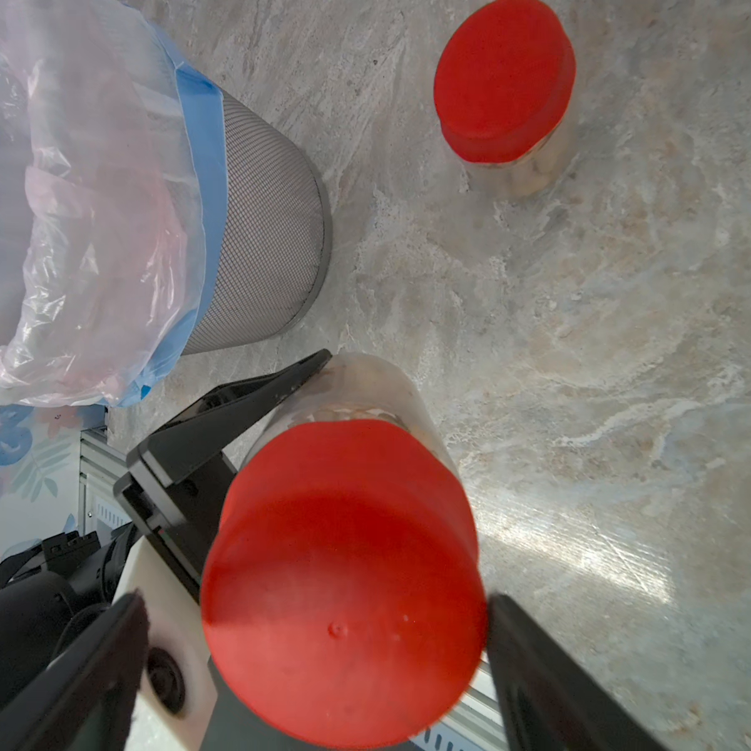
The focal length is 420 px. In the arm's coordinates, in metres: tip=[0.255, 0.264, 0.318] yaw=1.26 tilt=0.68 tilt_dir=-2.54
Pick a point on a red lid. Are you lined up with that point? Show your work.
Red lid: at (345, 560)
Spot straight below the gripper: (323, 615)
Error right in the picture ~ 0.009 m
Error up in the picture ~ 0.018 m
Picture right, in the arm's axes = (cos(yaw), sin(yaw)) = (cos(1.26), sin(1.26)) = (0.306, 0.952)
Picture up, in the arm's axes = (-sin(yaw), cos(yaw)) = (-0.952, 0.306)
Move = error right * picture right + error up * picture up = 0.009 * (0.306, 0.952) + 0.018 * (-0.952, 0.306) = (-0.014, 0.014) m
Target = tip + move = (0.255, 0.264) + (-0.014, 0.014) = (0.241, 0.278) m
Distance to move = sqrt((-0.014)**2 + 0.014**2) = 0.01980 m
Lined up (within 0.02 m)? 0.01980 < 0.02, so yes
